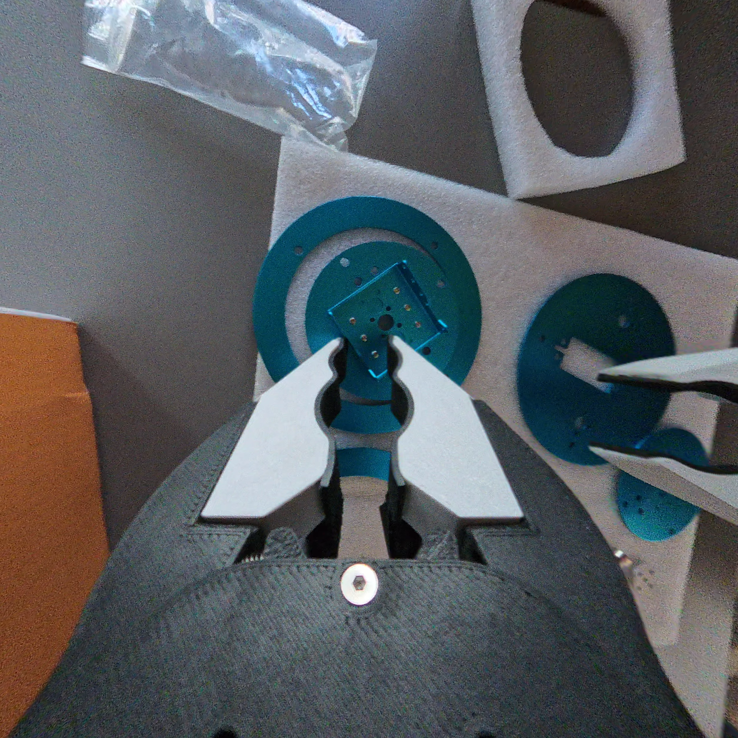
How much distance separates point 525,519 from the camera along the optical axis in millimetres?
63

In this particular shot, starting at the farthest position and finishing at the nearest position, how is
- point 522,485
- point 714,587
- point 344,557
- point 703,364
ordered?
point 714,587
point 344,557
point 703,364
point 522,485

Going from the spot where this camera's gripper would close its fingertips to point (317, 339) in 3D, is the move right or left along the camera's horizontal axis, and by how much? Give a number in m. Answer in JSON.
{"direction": "left", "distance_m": 0.025}

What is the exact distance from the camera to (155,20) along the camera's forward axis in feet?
0.418

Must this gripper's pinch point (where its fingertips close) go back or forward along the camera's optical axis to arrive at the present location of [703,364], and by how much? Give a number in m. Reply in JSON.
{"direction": "back", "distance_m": 0.022}

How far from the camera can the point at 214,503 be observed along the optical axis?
0.067 metres

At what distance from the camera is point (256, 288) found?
14.7 cm

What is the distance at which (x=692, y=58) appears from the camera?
0.652 ft

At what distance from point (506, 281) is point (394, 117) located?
0.345 feet

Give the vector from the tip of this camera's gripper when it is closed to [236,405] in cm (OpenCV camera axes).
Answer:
(-6.5, 3.2, 0.2)

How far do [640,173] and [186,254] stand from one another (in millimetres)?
259

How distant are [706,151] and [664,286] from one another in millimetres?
96

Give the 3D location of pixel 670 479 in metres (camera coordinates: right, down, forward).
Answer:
(0.127, 0.046, 0.130)

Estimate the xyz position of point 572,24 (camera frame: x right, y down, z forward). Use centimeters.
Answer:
(11.7, -19.9, 17.8)

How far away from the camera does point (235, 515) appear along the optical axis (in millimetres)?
64

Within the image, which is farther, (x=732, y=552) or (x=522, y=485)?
(x=732, y=552)

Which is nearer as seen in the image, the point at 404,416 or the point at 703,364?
the point at 404,416

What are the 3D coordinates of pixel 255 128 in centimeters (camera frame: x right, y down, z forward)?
(-5.3, -11.3, 14.5)

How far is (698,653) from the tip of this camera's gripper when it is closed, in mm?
362

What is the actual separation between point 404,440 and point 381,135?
158 mm

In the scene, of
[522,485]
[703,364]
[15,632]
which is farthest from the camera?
[703,364]

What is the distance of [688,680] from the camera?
242mm

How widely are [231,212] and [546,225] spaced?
0.567ft

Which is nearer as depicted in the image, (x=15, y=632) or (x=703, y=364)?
(x=15, y=632)

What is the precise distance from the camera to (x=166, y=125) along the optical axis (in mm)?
137

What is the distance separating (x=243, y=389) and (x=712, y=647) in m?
0.406

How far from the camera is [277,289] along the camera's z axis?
149 mm
